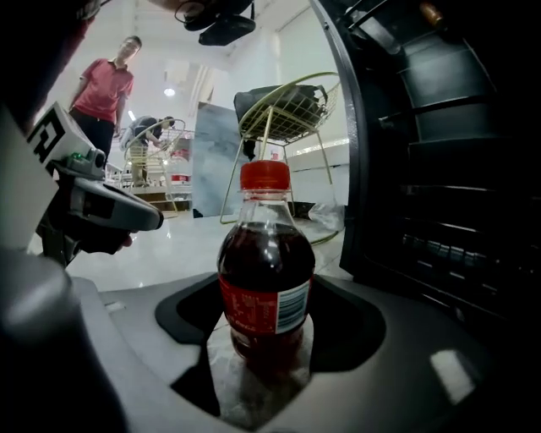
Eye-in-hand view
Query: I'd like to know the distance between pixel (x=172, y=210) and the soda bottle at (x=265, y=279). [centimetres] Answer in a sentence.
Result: Between pixel (x=172, y=210) and the soda bottle at (x=265, y=279), the distance is 134.3 centimetres.
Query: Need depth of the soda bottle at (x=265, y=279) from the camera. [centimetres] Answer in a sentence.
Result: The z-distance from the camera to the soda bottle at (x=265, y=279) is 4.4 centimetres.
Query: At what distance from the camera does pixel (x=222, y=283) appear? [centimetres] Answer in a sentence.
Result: The z-distance from the camera to pixel (x=222, y=283) is 5.2 centimetres.
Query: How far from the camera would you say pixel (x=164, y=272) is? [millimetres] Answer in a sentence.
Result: Pixel (x=164, y=272) appears at a camera distance of 192 millimetres.
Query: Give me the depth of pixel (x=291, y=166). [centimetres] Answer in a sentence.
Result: The camera is separated from pixel (x=291, y=166) by 78.1 centimetres.
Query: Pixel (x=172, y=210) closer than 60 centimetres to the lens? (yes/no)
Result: No.
